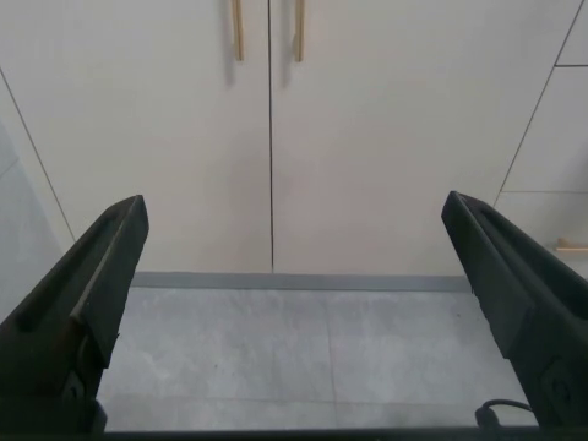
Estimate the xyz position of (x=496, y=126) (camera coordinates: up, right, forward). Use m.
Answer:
(0.153, 0.331, 0.673)

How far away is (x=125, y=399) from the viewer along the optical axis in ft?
2.54

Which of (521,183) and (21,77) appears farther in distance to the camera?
(521,183)

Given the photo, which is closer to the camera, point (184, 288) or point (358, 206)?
point (358, 206)

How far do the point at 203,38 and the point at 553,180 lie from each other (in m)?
0.66

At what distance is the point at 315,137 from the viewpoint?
676 millimetres

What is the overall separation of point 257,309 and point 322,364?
20.3cm

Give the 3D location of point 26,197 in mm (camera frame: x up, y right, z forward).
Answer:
(41, -487, 691)

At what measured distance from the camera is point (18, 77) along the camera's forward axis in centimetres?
58.1

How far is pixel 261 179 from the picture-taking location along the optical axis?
728 millimetres

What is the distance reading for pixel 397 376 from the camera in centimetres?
84.1

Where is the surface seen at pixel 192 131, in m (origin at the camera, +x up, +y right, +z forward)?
(0.148, -0.169, 0.658)

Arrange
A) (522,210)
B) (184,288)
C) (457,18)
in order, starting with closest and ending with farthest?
(457,18) < (522,210) < (184,288)

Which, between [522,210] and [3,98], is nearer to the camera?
[3,98]

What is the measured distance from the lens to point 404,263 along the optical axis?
884 mm

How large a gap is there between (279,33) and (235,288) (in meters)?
0.62

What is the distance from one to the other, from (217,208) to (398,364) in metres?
0.51

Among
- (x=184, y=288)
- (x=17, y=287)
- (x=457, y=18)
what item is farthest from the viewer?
(x=184, y=288)

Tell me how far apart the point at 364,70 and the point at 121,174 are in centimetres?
45.0

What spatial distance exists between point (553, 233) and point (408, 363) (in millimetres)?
406

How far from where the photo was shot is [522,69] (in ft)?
2.01

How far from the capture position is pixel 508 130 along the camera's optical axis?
67.6 centimetres

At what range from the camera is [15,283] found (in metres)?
0.66
